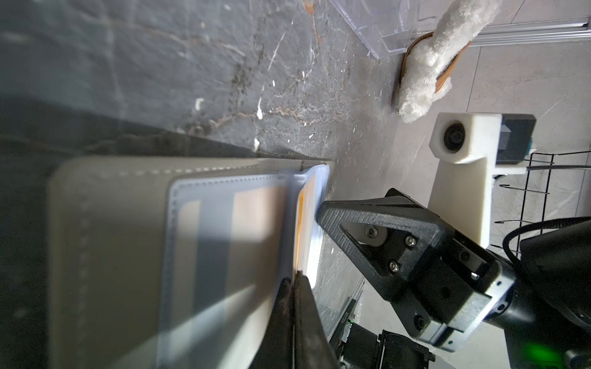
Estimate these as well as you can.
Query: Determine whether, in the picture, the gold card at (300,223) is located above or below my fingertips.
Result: above
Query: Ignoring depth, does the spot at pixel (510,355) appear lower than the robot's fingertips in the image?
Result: yes
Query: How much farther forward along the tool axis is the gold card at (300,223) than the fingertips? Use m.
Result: 0.035 m
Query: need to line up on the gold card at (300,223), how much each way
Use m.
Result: 0.003 m right / 0.010 m up
